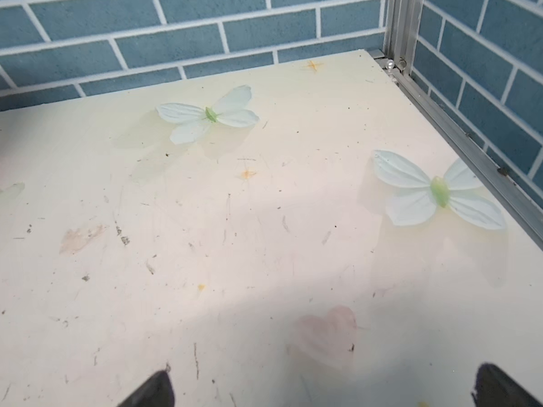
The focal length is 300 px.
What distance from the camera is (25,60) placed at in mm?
402

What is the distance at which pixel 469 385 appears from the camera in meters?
0.14

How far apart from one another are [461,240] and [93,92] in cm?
45.6

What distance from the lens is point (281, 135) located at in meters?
0.30

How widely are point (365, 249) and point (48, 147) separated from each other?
32.5 cm

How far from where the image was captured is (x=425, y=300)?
0.17 meters

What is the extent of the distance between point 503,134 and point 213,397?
33.4 centimetres

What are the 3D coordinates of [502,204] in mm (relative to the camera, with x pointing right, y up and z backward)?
(178, -1, -210)

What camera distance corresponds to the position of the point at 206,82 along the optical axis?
0.39 m

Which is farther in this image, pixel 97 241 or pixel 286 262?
pixel 97 241

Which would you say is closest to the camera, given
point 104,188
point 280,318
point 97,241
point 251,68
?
point 280,318

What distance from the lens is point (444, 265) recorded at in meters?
0.19

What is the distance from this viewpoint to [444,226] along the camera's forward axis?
0.676ft

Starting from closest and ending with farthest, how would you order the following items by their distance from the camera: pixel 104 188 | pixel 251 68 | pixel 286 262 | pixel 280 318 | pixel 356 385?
pixel 356 385 < pixel 280 318 < pixel 286 262 < pixel 104 188 < pixel 251 68

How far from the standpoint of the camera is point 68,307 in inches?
8.49

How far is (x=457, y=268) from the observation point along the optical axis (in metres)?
0.18

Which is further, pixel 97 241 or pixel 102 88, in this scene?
pixel 102 88

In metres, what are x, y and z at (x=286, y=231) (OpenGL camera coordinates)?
(0.013, -0.020, -0.227)

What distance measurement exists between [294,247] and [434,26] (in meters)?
0.34

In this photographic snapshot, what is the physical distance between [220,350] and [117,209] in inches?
5.85

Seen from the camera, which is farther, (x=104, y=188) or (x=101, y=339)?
(x=104, y=188)

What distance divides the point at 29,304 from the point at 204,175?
0.458 ft

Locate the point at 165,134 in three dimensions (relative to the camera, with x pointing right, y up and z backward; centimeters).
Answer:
(-10.3, 6.5, -33.1)
